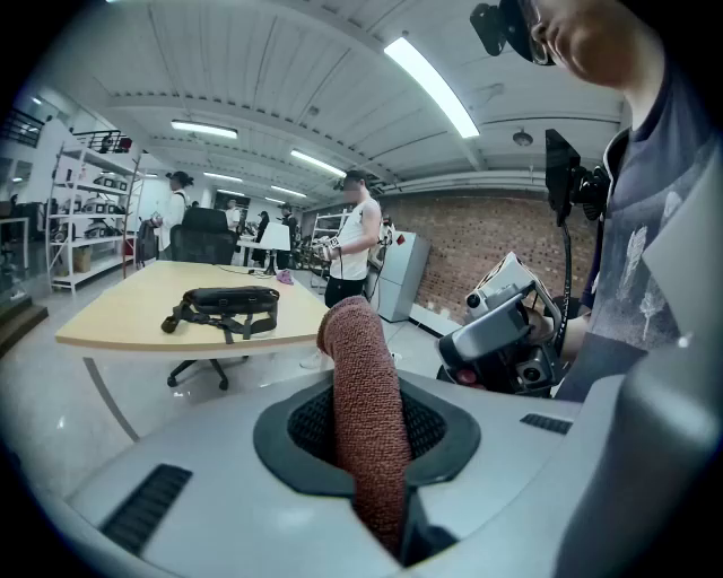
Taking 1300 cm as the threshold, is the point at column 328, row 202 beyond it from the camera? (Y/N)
N
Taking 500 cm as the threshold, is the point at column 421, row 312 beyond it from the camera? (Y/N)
N
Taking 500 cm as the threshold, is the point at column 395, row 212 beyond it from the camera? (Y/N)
N
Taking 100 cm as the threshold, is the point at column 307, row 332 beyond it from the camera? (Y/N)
N
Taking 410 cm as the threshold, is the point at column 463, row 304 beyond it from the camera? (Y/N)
N
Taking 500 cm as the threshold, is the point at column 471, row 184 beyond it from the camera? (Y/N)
N
